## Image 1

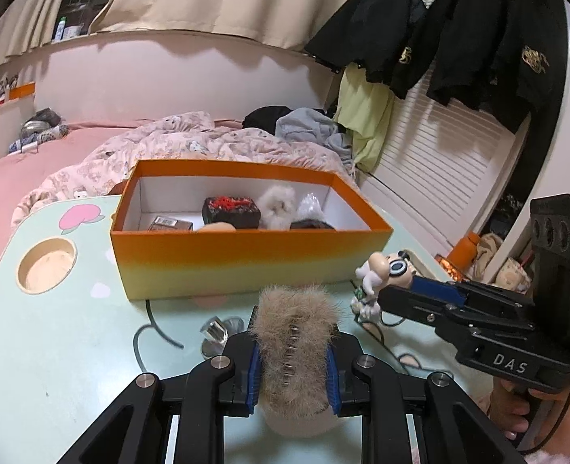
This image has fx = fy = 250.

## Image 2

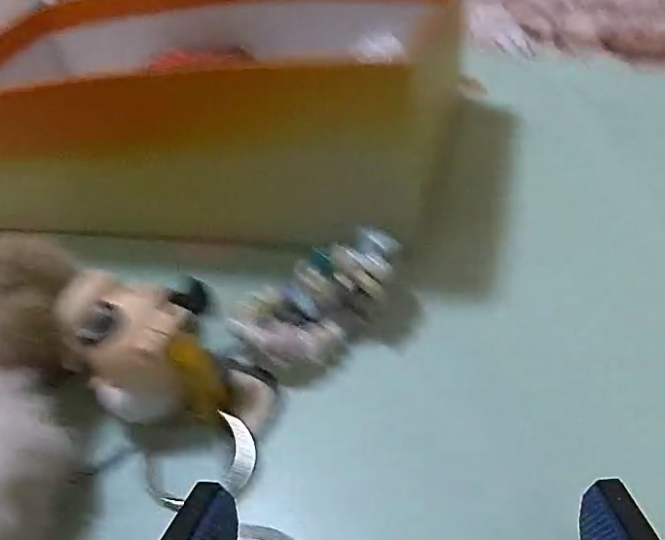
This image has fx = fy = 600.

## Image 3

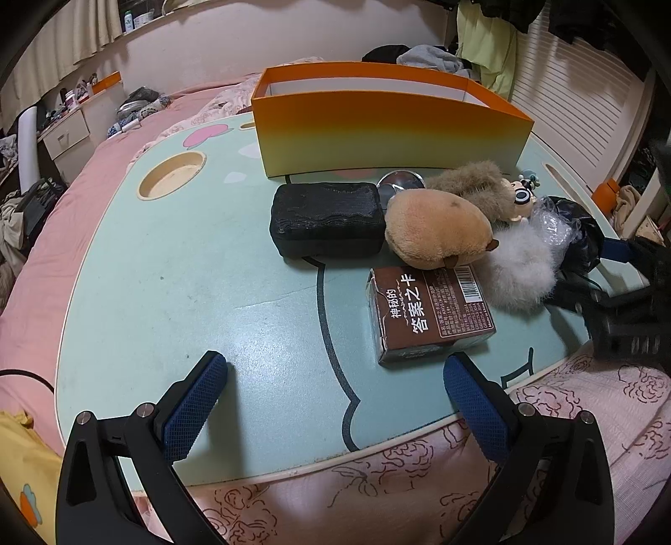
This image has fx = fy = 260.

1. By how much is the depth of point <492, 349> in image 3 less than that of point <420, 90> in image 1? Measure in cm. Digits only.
70
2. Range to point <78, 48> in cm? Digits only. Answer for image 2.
32
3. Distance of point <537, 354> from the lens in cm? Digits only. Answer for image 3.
11
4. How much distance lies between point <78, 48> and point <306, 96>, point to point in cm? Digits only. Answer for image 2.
23
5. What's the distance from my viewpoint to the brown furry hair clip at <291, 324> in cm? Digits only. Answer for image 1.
9
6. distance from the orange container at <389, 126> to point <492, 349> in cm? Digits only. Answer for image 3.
16
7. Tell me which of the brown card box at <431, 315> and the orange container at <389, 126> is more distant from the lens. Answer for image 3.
orange container
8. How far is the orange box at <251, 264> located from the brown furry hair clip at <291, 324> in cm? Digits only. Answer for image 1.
10
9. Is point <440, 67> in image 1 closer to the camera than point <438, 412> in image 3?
No.
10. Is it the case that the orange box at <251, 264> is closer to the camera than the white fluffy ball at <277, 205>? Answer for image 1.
Yes.
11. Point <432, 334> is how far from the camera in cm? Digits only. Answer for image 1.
22
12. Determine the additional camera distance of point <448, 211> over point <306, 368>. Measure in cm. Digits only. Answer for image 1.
66
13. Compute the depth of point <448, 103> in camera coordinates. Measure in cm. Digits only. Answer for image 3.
14
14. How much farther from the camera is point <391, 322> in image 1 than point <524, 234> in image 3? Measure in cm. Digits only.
10
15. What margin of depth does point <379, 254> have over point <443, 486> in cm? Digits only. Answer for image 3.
7
